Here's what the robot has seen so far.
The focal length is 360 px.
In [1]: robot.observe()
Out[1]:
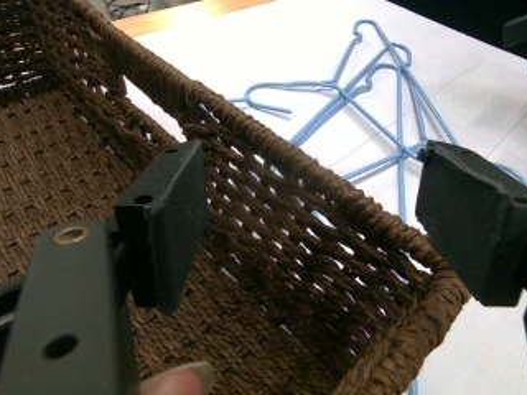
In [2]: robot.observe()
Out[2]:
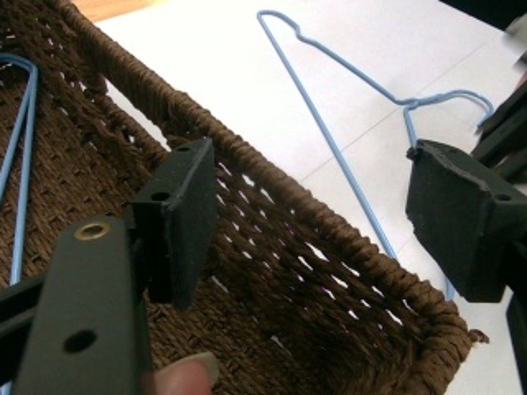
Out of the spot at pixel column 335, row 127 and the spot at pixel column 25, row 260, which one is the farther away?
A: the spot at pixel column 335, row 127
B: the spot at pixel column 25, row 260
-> A
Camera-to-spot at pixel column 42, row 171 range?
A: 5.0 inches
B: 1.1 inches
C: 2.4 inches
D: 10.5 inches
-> D
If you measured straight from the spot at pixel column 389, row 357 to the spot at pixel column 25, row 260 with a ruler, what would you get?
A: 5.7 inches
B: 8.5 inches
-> B
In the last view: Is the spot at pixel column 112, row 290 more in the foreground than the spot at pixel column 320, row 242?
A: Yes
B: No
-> A
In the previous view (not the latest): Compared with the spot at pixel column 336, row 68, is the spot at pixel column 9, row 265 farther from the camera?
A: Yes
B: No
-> B
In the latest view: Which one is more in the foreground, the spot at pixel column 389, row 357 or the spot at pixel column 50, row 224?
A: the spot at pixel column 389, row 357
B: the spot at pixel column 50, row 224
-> A
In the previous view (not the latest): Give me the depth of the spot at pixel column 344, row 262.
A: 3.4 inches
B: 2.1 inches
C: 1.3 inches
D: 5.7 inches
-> D
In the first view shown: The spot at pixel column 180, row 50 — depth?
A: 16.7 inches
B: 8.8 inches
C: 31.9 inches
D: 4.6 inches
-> A
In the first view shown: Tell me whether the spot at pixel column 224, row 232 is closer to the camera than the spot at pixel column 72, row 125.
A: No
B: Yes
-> B
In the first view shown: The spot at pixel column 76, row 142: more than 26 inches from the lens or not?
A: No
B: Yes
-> A
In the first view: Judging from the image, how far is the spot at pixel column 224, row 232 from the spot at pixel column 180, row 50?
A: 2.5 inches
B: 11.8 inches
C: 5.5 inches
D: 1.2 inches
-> B
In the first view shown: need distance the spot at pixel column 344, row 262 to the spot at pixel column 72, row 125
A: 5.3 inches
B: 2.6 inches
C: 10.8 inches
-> C
